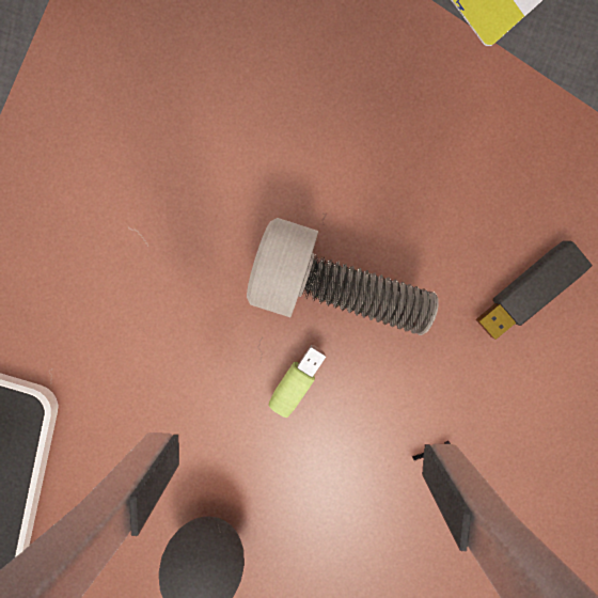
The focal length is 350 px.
Forward gap along the gripper's pointing direction between gripper tips and the plug near [296, 382]? (in centimeters) Round it.

~5 cm.

How far off is the bolt near [333, 283] from the fingertips in each gripper direction? (in centimeters) Round it.

1 cm to the right; 5 cm up; 4 cm forward.

If the gripper moves 10 cm in the direction it points, is it still short of the plug near [535, 288], or not?

No.

Forward gap along the gripper's pointing direction between gripper tips and the ball? (in centimeters) Round it.

~3 cm.

